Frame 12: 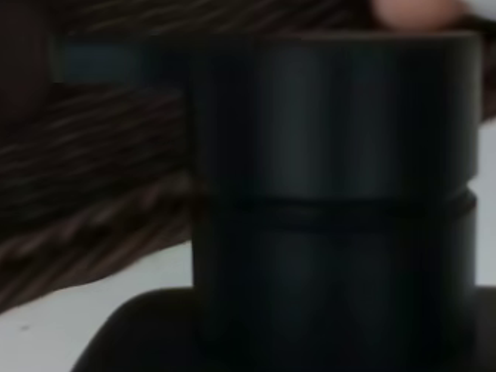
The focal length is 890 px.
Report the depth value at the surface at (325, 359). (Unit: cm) about 9.4 centimetres
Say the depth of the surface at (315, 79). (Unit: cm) about 8.9 centimetres
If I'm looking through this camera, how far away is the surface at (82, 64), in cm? about 10.7 centimetres
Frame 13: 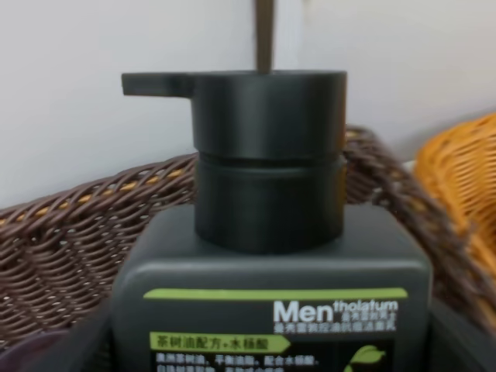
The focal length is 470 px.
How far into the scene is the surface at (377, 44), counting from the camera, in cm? about 29.4 centimetres
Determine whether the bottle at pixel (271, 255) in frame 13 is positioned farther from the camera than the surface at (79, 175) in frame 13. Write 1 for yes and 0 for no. 0
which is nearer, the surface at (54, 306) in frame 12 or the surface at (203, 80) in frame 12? the surface at (203, 80) in frame 12
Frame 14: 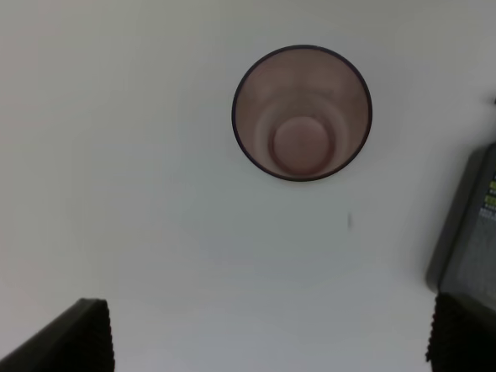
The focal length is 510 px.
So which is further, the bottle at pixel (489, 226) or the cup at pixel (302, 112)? the cup
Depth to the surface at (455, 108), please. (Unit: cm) about 34.0 centimetres
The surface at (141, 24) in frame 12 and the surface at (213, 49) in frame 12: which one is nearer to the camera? the surface at (213, 49) in frame 12
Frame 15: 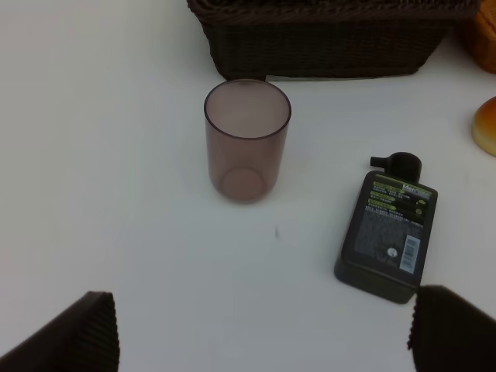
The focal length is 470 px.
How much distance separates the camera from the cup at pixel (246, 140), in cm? about 35.3 centimetres
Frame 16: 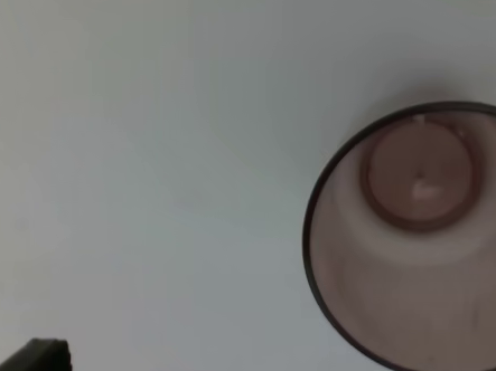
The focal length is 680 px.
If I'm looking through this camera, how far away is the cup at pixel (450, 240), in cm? about 26.1 centimetres
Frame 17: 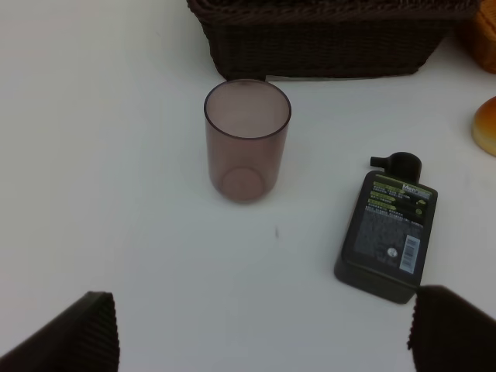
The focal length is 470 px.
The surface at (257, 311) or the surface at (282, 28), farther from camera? the surface at (282, 28)
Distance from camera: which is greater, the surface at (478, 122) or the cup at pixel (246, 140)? the surface at (478, 122)
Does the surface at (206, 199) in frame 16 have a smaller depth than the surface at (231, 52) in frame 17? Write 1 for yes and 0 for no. 1
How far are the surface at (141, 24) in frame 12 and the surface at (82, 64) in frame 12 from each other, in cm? about 20.6 centimetres
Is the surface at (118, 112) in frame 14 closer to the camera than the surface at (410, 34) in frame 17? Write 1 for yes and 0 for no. 1
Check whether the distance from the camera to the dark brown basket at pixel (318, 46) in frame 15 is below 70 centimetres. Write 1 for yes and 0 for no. 1
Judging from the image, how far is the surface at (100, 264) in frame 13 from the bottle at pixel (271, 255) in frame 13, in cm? about 18.1 centimetres
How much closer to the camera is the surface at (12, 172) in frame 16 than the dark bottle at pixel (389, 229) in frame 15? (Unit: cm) 10.0 centimetres
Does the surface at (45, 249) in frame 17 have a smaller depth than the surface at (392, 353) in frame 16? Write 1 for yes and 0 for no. 0
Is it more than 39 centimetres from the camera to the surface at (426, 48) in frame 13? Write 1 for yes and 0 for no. 0
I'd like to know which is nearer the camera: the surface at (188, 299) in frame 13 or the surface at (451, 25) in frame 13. the surface at (188, 299) in frame 13
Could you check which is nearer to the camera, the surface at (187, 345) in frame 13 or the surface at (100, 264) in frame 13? the surface at (187, 345) in frame 13
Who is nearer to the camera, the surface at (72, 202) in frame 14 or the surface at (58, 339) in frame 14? the surface at (58, 339) in frame 14
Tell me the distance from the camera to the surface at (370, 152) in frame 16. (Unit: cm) about 26.2 centimetres
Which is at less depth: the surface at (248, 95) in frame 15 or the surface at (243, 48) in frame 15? the surface at (248, 95) in frame 15
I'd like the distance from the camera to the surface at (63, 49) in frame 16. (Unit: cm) about 27.2 centimetres
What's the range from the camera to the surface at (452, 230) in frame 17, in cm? about 43.4 centimetres
